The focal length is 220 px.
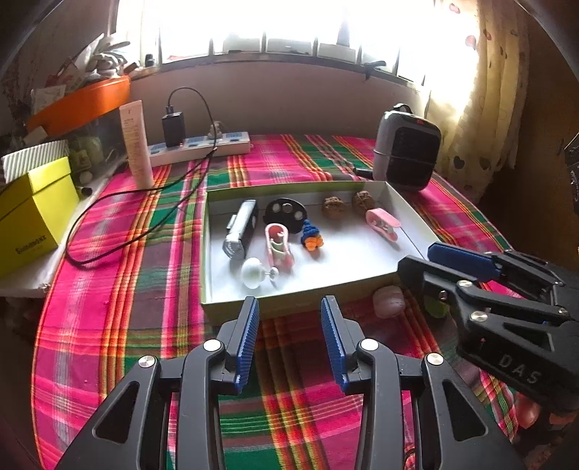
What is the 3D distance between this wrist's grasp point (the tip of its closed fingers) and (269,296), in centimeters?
2.1

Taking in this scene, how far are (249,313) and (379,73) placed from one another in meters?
0.736

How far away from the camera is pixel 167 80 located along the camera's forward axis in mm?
386

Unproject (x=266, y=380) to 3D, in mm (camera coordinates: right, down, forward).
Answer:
(-16, 96, 138)

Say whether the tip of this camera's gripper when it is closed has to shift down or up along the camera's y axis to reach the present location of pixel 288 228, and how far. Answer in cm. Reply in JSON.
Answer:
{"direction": "up", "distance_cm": 5.3}

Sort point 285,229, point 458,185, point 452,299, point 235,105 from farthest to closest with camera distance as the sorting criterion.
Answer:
1. point 458,185
2. point 235,105
3. point 285,229
4. point 452,299

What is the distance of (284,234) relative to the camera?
0.215 m

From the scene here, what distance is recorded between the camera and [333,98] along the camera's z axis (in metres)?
0.520

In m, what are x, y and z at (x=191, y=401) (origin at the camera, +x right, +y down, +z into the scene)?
(-0.028, 0.045, 0.048)

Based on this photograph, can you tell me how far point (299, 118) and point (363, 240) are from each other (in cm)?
45.9

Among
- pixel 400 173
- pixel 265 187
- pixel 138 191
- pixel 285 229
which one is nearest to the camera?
pixel 285 229

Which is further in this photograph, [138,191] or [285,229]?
[138,191]

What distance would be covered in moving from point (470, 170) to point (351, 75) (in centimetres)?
55.9

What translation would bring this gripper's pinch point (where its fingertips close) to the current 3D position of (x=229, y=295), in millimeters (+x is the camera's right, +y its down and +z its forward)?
(-51, 8, 52)

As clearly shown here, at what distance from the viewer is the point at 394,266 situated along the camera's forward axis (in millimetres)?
220

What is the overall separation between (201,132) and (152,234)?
0.405 metres

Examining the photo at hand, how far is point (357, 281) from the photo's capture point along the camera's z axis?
162 mm

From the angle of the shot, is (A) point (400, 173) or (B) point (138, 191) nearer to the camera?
(B) point (138, 191)

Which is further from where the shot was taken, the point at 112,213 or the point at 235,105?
the point at 235,105

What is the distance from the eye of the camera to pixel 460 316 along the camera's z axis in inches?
2.76

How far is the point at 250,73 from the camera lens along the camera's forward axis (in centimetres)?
43.6

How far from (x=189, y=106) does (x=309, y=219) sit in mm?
471

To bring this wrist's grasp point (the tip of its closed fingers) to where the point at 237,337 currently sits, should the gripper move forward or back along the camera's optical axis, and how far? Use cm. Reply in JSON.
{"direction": "back", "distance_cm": 4.8}

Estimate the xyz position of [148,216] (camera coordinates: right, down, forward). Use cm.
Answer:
(-18.6, -3.9, 25.2)

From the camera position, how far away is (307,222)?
0.229 metres

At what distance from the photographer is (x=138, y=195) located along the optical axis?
0.286 metres
